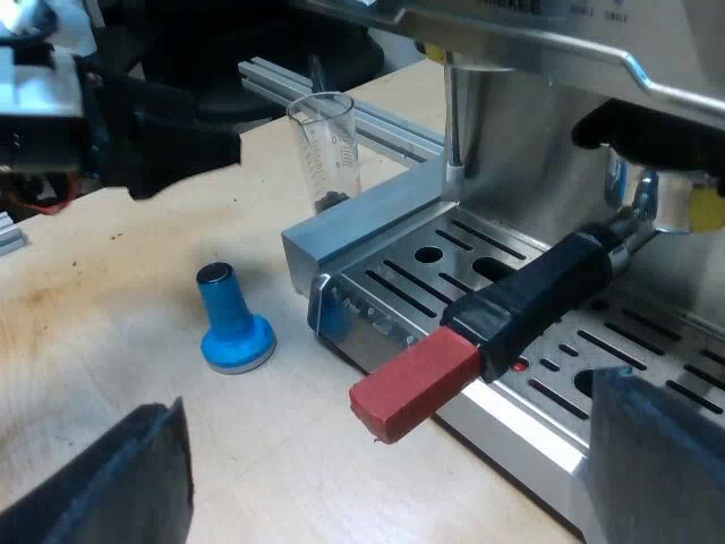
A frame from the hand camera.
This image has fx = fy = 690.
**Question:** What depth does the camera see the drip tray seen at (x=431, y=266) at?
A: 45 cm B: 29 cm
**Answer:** A

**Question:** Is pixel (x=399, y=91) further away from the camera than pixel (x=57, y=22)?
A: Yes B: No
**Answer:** A

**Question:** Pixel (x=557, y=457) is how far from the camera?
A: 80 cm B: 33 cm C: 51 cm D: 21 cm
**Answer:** B

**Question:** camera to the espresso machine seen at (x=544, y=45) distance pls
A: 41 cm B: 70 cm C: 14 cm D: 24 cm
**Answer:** D

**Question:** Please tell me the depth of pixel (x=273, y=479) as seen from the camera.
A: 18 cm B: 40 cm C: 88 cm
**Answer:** B

